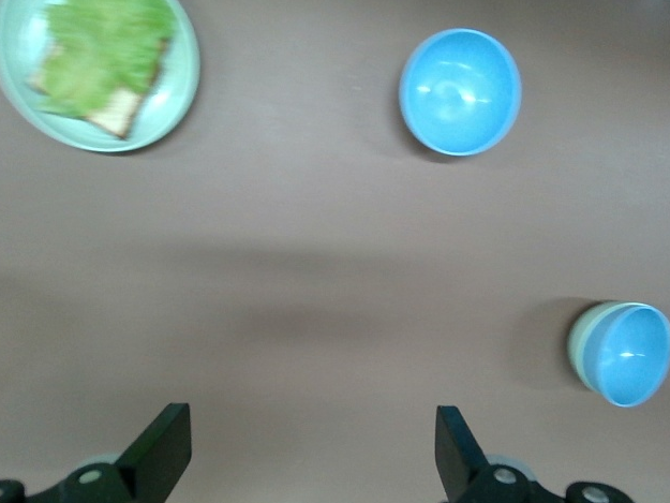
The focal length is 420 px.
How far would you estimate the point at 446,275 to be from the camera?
0.552m

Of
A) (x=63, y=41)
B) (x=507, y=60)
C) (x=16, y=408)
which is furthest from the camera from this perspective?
(x=16, y=408)

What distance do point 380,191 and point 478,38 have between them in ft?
0.671

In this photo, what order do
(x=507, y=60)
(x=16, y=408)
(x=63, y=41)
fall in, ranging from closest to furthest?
(x=63, y=41) < (x=507, y=60) < (x=16, y=408)

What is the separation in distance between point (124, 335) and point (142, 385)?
0.236ft

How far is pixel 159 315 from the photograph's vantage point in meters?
0.524

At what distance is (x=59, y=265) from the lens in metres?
0.503

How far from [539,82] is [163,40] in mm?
448

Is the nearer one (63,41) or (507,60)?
(63,41)

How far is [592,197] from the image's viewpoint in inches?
21.74

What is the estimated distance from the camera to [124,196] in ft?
1.625

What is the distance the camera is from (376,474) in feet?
1.960

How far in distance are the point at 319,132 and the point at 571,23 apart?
0.341 m

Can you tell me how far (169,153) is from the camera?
0.492 meters

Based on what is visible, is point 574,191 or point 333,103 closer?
point 333,103

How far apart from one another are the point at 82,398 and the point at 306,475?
0.319 m

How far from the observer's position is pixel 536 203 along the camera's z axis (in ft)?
1.793

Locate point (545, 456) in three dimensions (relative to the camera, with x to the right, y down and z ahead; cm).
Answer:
(32.1, 31.3, 62.0)

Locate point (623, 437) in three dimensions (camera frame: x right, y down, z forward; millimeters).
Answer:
(447, 288, 627)

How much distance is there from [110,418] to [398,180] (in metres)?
0.486

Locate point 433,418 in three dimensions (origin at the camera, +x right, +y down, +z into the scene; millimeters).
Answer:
(142, 240, 589)

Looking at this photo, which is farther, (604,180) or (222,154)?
(604,180)

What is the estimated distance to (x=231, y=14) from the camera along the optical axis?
47.2 cm
